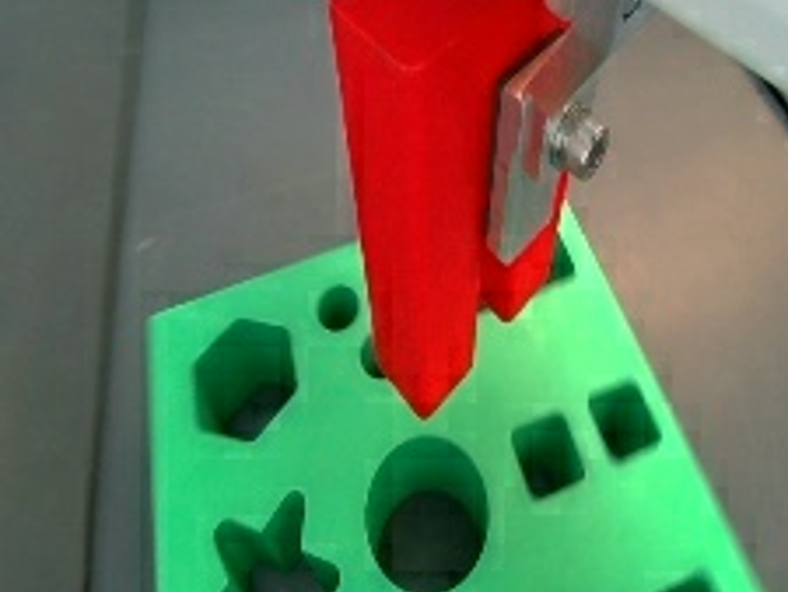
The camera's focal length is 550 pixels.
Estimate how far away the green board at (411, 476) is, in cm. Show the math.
Real size ≈ 23.9 cm
Endpoints: (155, 476), (698, 476)
Size in the image = 698 - 155 = 543 px
Depth = focal length * real size / size in the image = 550 * 23.9 / 543 = 24.2 cm
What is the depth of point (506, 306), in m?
0.173
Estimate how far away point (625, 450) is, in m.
0.278
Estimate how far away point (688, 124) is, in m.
0.414
